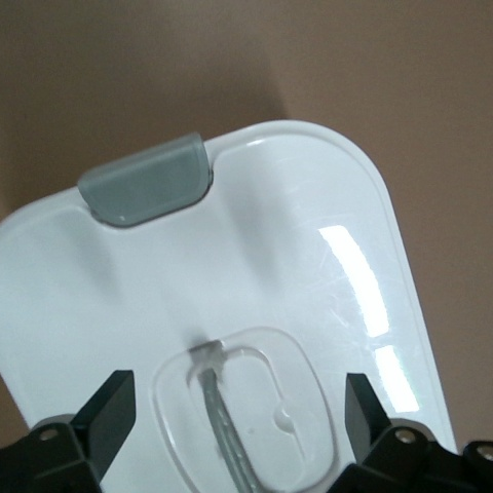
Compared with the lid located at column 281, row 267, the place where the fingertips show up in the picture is lower.
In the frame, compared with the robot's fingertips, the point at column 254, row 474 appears lower.
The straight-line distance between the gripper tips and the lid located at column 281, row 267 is 88 millimetres.
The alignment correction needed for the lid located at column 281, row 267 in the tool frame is 19 millimetres right and 46 millimetres up.
